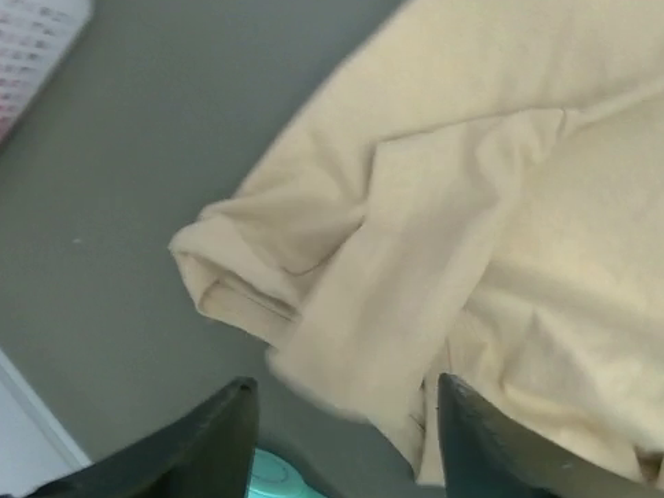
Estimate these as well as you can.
Prompt: fingertips to the white basket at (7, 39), forward component along the approach axis only?
Response: Moving straight along its axis, the tool tip reaches the level of the white basket after 23.0 cm.

Prompt: Robot self-check: advance 7 cm in gripper direction; still short of the tan cloth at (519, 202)? Yes or no?
Response: Yes

Prompt: Does aligning the hand with the tan cloth involve moving right? Yes or no?
Response: Yes

Prompt: Does the white basket appear on the left or right relative to the tool tip?
Response: Measured against the claw, the white basket lies left.

